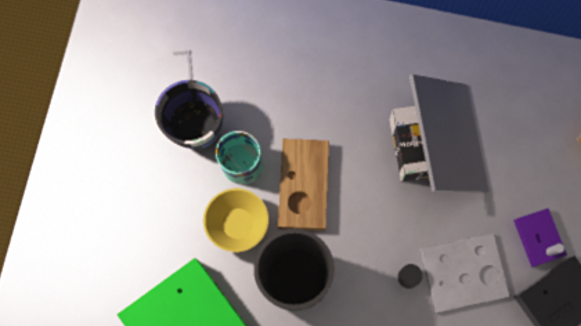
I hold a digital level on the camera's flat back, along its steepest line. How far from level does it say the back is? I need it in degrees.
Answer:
15
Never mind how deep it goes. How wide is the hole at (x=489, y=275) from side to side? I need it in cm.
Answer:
3
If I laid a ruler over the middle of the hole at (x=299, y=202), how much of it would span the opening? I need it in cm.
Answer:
3
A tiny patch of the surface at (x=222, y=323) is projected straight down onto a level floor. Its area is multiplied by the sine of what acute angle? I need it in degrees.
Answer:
90
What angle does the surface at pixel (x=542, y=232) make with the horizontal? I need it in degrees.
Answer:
5
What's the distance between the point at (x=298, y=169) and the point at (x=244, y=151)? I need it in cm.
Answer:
8
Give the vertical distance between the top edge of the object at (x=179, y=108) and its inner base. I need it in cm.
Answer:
7
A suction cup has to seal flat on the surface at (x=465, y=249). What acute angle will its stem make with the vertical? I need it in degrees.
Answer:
0
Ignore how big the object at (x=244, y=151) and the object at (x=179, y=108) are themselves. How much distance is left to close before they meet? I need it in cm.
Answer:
1
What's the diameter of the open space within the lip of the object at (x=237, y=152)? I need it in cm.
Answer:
5
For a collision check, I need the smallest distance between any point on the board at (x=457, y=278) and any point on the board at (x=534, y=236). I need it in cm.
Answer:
3
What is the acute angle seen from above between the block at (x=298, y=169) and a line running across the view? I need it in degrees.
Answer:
87
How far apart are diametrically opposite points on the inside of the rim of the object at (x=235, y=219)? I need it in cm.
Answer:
8
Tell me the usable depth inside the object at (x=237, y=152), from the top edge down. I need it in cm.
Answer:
5
